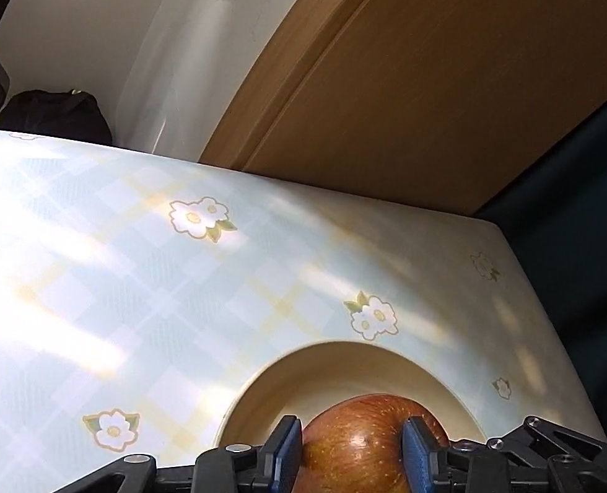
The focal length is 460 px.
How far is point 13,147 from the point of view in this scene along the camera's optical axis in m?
0.254

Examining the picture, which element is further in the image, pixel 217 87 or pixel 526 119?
pixel 217 87

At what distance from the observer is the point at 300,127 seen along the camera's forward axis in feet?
1.191

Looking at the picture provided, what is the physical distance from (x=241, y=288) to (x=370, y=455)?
158 millimetres

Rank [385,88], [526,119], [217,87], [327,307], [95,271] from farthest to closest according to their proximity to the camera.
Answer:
[217,87]
[526,119]
[385,88]
[327,307]
[95,271]

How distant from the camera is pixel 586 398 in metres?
0.439

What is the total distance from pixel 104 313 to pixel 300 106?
21.0 cm

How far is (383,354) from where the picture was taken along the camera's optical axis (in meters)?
0.269

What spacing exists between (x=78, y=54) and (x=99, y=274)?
2.558 feet

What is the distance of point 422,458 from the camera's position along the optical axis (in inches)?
4.29

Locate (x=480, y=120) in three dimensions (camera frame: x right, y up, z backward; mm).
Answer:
(163, 124, -406)

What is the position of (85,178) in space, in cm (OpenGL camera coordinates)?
(-13.8, 4.7, -26.9)

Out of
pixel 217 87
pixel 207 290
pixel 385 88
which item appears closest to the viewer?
pixel 207 290

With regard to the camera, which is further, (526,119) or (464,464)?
(526,119)

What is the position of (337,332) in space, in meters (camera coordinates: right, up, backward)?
(0.022, -0.056, -0.299)

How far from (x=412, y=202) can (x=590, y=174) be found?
22.9 centimetres

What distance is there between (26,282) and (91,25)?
2.508ft

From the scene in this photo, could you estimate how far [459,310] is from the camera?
15.40 inches

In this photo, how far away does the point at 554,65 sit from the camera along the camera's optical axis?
358 millimetres

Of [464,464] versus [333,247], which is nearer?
[464,464]

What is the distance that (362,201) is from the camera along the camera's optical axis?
0.427 meters

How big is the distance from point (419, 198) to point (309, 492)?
39.2 centimetres

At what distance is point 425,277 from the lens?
39.5 cm
